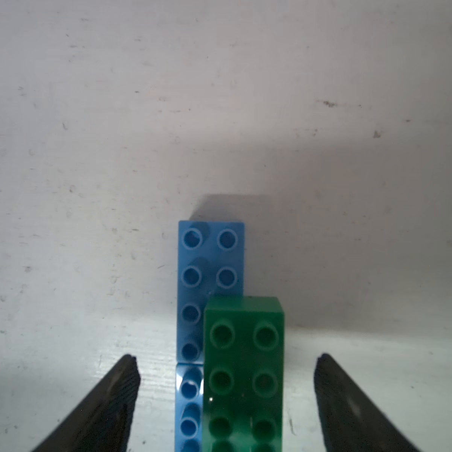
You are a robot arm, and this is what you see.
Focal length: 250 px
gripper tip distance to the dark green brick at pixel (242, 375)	7 millimetres
